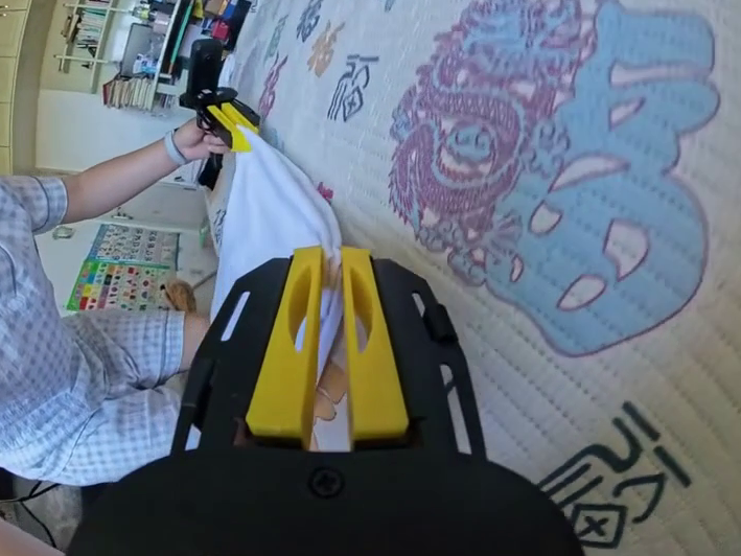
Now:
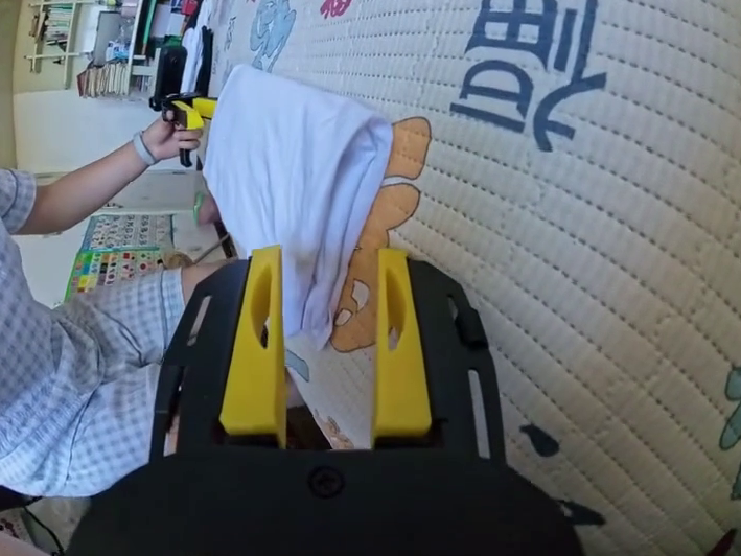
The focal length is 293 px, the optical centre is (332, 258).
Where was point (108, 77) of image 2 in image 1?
[133, 91]
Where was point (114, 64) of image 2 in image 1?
[140, 78]
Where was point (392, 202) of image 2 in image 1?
[326, 407]
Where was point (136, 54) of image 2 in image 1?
[162, 72]
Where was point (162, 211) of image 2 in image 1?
[170, 228]
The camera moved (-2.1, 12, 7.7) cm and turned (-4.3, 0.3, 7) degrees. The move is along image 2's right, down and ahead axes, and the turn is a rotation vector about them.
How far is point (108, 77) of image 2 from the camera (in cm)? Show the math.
In image 1: (133, 91)
Lens distortion: too large to triangulate
Depth by eye ≈ 145.9 cm
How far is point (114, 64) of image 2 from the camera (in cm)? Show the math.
In image 1: (140, 78)
Lens distortion: too large to triangulate
Depth by eye ≈ 142.1 cm
